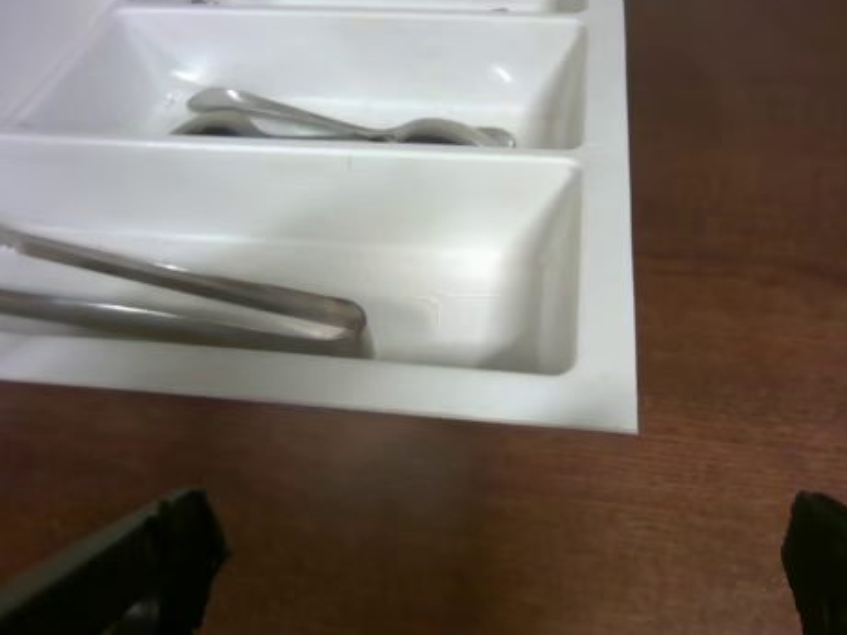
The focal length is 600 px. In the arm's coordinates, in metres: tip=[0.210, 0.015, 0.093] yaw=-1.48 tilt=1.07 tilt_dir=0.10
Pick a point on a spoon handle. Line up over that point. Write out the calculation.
Spoon handle: at (212, 100)
Going straight down, the gripper lands at: (502, 625)
Error right in the image: about -0.157 m
Error up in the image: about 0.249 m
Image right, in the arm's axes = (cos(yaw), sin(yaw)) = (cos(-1.48), sin(-1.48)) = (0.091, -0.996)
Image up, in the arm's axes = (-sin(yaw), cos(yaw)) = (0.996, 0.091)
Move = error right * image right + error up * image up = -0.157 * (0.091, -0.996) + 0.249 * (0.996, 0.091) = (0.234, 0.179) m
Goal = tip + move = (0.210, 0.015) + (0.234, 0.179) = (0.444, 0.194) m
Length of the move = sqrt(0.234^2 + 0.179^2) = 0.295 m
Already lined up (within 0.02 m)? 0.295 >= 0.02, so no
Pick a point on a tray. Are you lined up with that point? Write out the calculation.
Tray: at (470, 238)
Going straight down, the gripper lands at: (502, 625)
Error right in the image: about -0.014 m
Error up in the image: about 0.144 m
Image right, in the arm's axes = (cos(yaw), sin(yaw)) = (cos(-1.48), sin(-1.48)) = (0.091, -0.996)
Image up, in the arm's axes = (-sin(yaw), cos(yaw)) = (0.996, 0.091)
Move = error right * image right + error up * image up = -0.014 * (0.091, -0.996) + 0.144 * (0.996, 0.091) = (0.142, 0.027) m
Goal = tip + move = (0.210, 0.015) + (0.142, 0.027) = (0.352, 0.042) m
Length of the move = sqrt(0.142^2 + 0.027^2) = 0.145 m
Lined up (within 0.02 m)? 0.145 >= 0.02, so no
